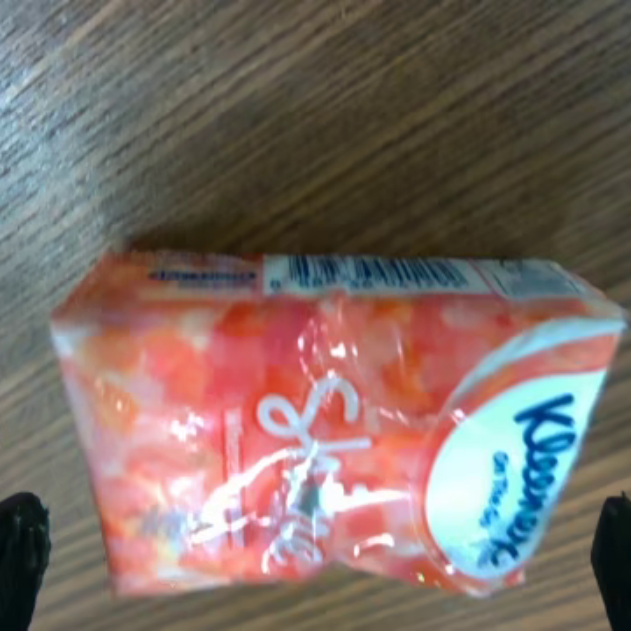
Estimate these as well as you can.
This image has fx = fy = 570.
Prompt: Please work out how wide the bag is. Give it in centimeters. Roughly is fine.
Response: 5

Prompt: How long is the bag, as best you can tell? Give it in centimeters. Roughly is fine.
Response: 7

